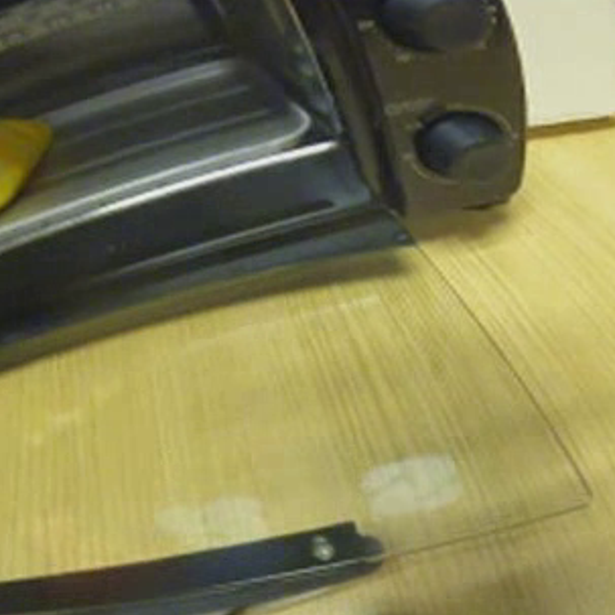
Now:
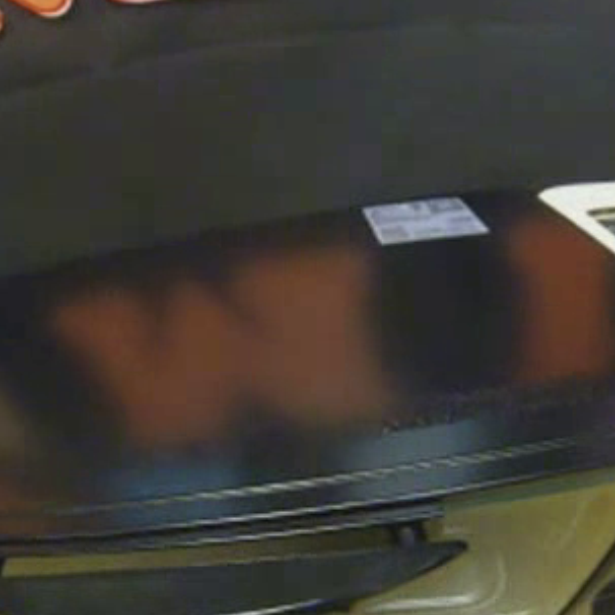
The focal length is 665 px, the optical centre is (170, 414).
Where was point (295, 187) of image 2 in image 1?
out of view
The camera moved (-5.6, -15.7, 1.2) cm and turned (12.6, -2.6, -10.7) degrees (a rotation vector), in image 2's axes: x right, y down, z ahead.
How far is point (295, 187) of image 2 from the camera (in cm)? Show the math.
In image 1: out of view, so can't triangulate
Depth by eye ≈ 50.5 cm
